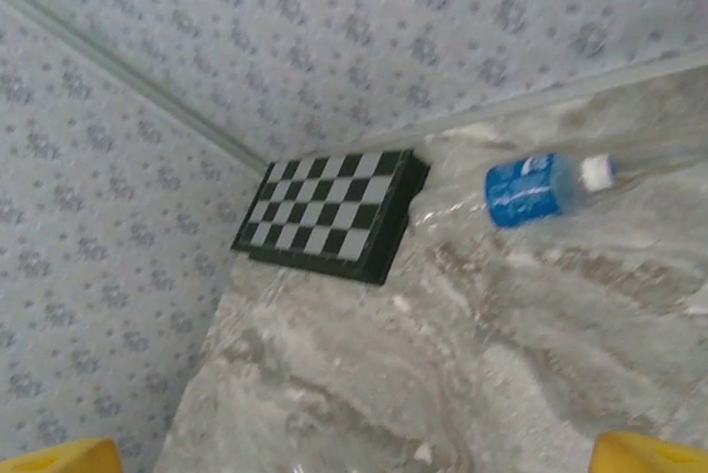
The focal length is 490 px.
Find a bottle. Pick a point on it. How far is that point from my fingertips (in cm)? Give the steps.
Where the fingertips would meet: at (357, 460), depth ≈ 9.3 cm
Bottle: at (524, 191), depth ≈ 46.7 cm
Forward = object depth − fingertip depth = 46.7 − 9.3 = 37.4 cm
Right of the fingertips ≈ 16.3 cm
Down from the fingertips ≈ -11.4 cm
Distance = √(forward² + right² + down²) = √(37.4² + 16.3² + (-11.4)²) = 42.4 cm
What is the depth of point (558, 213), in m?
0.47
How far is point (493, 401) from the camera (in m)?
0.46
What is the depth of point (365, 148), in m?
0.80
